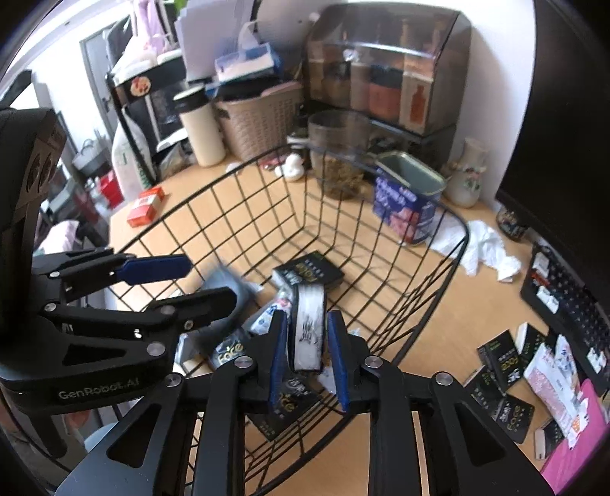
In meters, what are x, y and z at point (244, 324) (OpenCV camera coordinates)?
(-0.058, 0.066, 0.221)

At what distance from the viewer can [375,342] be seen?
0.701 ft

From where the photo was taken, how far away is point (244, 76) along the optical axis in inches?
11.83

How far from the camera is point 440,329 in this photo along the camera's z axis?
0.707 ft

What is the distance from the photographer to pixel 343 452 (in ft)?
0.505

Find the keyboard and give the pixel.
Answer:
[564,289]

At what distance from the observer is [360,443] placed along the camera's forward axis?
158mm

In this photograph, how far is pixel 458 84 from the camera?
0.719 feet

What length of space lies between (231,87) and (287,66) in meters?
0.114

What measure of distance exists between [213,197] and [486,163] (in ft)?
1.531

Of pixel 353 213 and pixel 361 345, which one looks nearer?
pixel 361 345

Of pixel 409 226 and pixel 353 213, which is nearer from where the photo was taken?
pixel 409 226

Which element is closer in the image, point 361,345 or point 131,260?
point 361,345

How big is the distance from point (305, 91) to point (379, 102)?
157mm

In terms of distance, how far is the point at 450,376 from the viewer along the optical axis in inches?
2.46

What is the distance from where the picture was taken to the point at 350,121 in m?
0.290

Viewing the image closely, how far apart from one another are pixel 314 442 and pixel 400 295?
0.178 m

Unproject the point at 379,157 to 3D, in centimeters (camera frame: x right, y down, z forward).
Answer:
(9.8, -12.7, 27.2)
